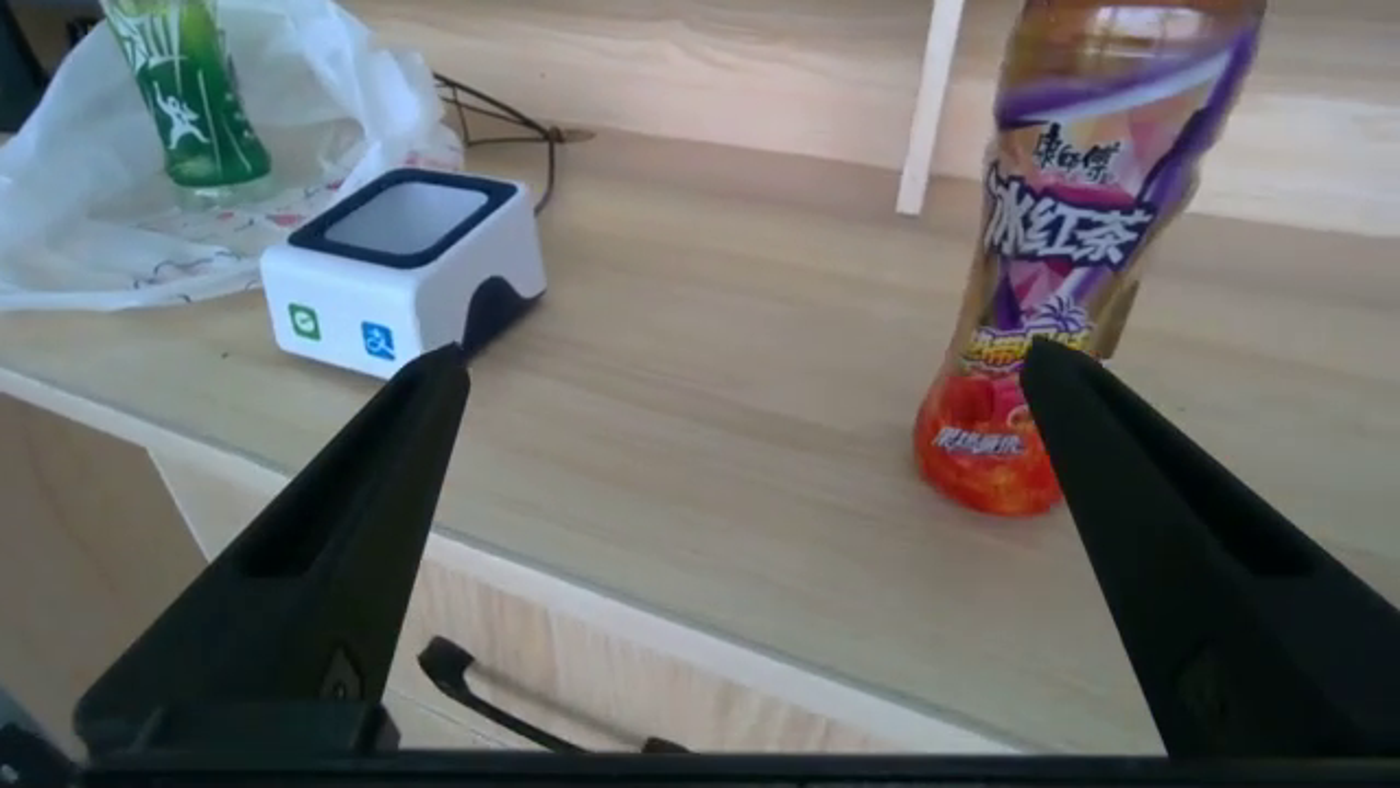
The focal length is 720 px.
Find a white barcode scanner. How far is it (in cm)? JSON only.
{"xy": [405, 276], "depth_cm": 33.1}
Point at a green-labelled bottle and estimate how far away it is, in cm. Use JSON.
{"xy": [184, 88], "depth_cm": 51.6}
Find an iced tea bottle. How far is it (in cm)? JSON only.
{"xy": [1083, 241], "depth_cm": 21.7}
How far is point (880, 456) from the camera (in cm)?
30.6
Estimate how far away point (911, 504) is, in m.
0.283
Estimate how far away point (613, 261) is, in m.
0.471
